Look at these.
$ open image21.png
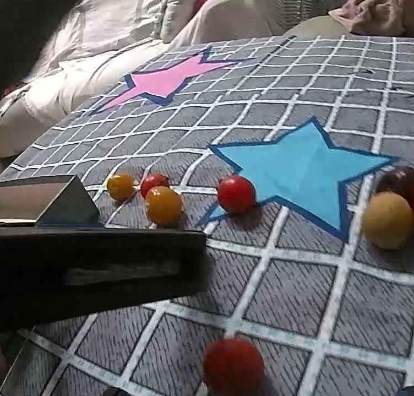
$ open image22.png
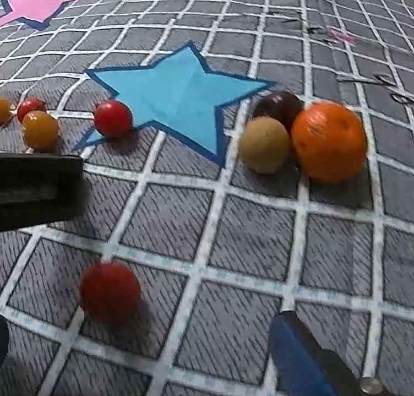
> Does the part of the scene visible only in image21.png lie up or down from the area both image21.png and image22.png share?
up
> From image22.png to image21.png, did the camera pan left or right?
left
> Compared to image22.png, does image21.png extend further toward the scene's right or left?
left
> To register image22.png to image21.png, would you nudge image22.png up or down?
down
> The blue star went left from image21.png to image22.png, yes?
yes
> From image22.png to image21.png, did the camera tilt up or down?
up
